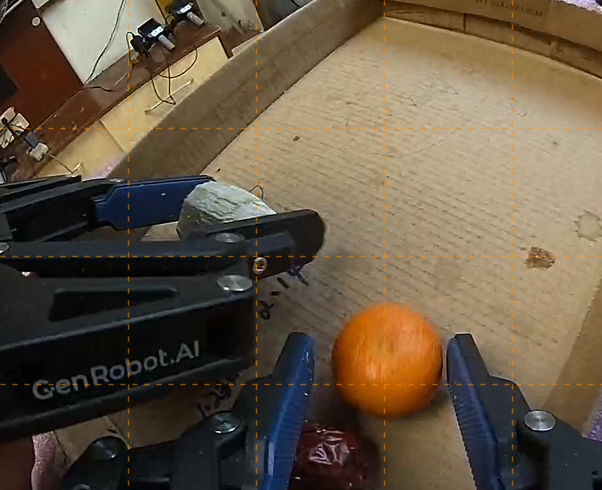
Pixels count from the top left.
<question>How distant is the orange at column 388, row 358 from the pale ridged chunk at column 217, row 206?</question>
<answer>The pale ridged chunk at column 217, row 206 and the orange at column 388, row 358 are 7.8cm apart.</answer>
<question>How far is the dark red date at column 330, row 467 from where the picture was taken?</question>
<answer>The range from the camera to the dark red date at column 330, row 467 is 10.0cm.</answer>
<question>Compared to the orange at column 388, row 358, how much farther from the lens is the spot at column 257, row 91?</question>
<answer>The front-to-back separation from the orange at column 388, row 358 back to the spot at column 257, row 91 is 11.6cm.</answer>
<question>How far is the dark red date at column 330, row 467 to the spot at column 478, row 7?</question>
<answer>Going straight from the dark red date at column 330, row 467 to the spot at column 478, row 7 covers 24.9cm.</answer>
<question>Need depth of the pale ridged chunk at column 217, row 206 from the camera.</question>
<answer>Relative to the camera, the pale ridged chunk at column 217, row 206 sits at a depth of 14.4cm.</answer>
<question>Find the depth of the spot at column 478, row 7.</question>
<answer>The camera's distance to the spot at column 478, row 7 comes out to 20.3cm.</answer>
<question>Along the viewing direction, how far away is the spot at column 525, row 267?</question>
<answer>From where the picture was taken, the spot at column 525, row 267 is about 13.4cm away.</answer>
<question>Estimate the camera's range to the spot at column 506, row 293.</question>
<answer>The spot at column 506, row 293 is at a depth of 13.2cm.</answer>
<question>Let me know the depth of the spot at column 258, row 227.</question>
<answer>The spot at column 258, row 227 has a depth from the camera of 12.5cm.</answer>
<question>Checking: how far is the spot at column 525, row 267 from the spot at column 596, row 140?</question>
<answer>The actual distance between the spot at column 525, row 267 and the spot at column 596, row 140 is close to 8.3cm.</answer>
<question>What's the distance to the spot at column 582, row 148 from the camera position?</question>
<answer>From the lens, the spot at column 582, row 148 is about 15.3cm away.</answer>
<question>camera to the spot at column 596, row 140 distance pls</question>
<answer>Seen from the camera, the spot at column 596, row 140 lies at a depth of 15.3cm.</answer>
